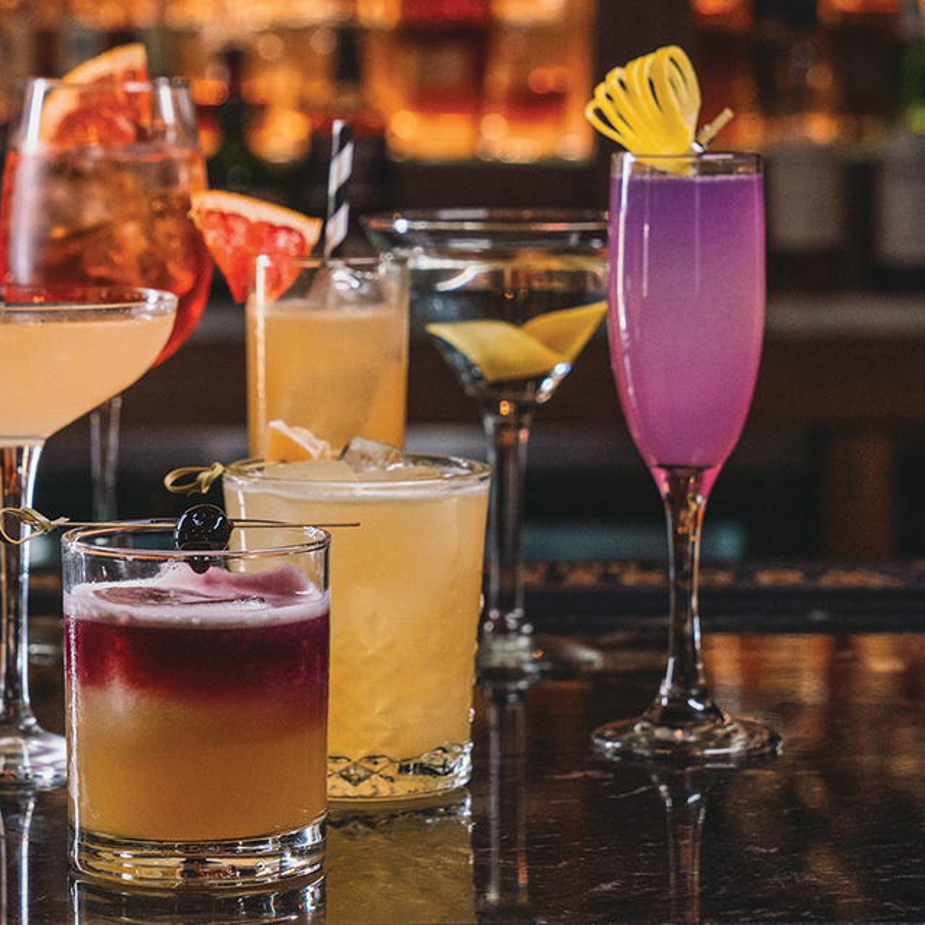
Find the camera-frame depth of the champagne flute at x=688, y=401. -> 38.3 in.
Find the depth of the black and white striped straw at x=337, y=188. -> 41.6 in.
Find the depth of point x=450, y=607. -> 36.2 in.
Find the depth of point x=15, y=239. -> 44.0 in.
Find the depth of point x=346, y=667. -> 35.8 in.
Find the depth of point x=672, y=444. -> 38.7 in.
